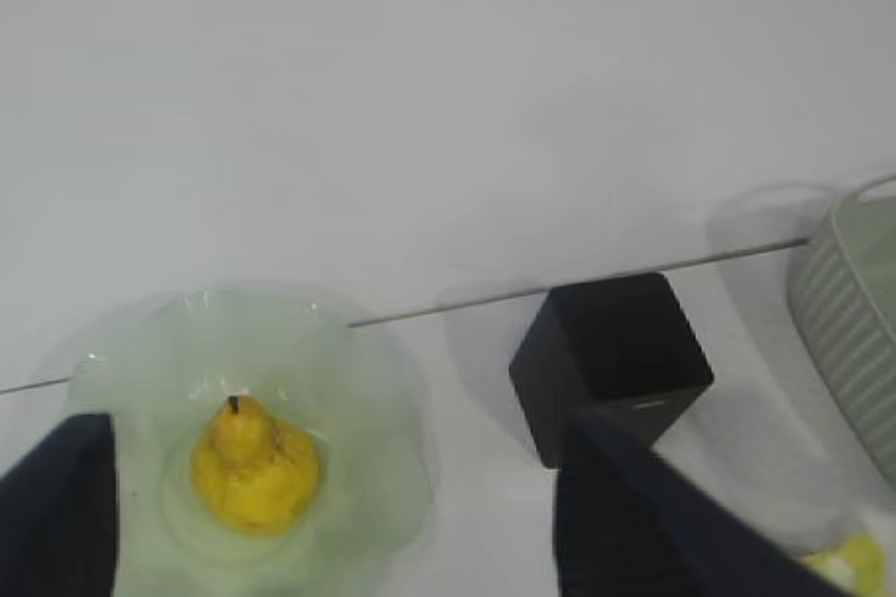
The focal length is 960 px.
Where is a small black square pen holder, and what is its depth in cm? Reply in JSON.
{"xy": [608, 352], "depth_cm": 54.8}
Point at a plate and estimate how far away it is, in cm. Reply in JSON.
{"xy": [221, 594], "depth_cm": 55.3}
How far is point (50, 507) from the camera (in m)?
0.093
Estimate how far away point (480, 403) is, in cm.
63.6
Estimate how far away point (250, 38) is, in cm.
80.5
